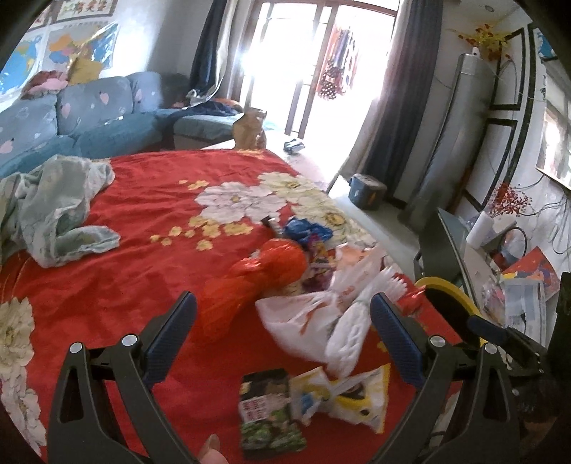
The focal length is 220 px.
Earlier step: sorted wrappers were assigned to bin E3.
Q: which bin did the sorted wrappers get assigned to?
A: bin E3
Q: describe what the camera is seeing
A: A black gripper is over a red floral cloth scattered with plastic bags and packets, in a room with a blue sofa, dark curtains and a bright glass door behind.
Q: Tell me the distance from the viewpoint to the orange bag at (x=257, y=282). (Unit: inches)
A: 8.4
Q: Check if the white plastic bag at (x=303, y=321) is closer to camera than pixel (x=271, y=122). Write 1 for yes and 0 for no.
A: 1
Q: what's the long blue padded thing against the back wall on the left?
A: It's a blue sofa.
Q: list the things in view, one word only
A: clutter
